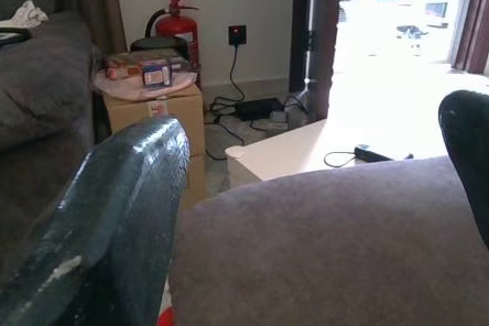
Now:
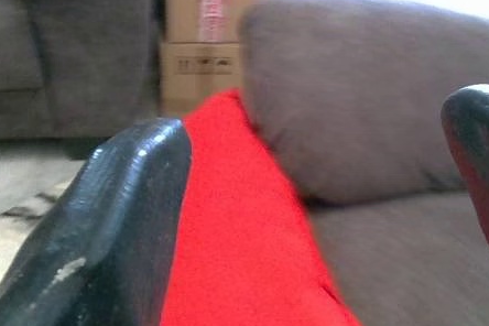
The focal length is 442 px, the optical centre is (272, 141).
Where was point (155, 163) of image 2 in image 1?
on the gripper
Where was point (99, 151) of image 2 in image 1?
on the gripper
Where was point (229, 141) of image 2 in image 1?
out of view
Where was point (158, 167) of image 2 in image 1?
on the gripper
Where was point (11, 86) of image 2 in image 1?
out of view
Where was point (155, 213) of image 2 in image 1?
on the gripper
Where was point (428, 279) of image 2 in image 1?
out of view
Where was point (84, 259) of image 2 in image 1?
on the gripper
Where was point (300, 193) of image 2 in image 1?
out of view
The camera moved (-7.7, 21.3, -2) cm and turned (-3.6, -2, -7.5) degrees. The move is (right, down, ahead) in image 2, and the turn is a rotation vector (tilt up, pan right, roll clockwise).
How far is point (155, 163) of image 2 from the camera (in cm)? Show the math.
Same point in image 1: it moves with the camera, so can't triangulate
Estimated depth: about 7.4 cm
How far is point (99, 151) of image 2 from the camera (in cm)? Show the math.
Same point in image 1: it moves with the camera, so can't triangulate
Estimated depth: about 7.5 cm
